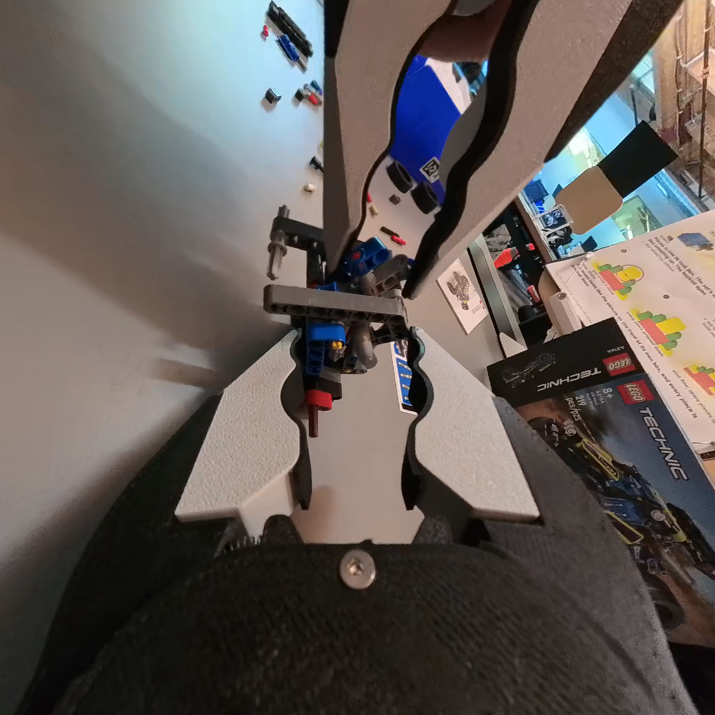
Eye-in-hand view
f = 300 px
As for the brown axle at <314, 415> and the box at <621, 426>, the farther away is the box.
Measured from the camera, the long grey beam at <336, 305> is eleven centimetres away.
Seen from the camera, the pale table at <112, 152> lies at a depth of fourteen centimetres.
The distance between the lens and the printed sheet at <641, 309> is thirty-nine centimetres.
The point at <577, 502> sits six centimetres from the camera.
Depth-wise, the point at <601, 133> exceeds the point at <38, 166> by four hundred seventy-eight centimetres.
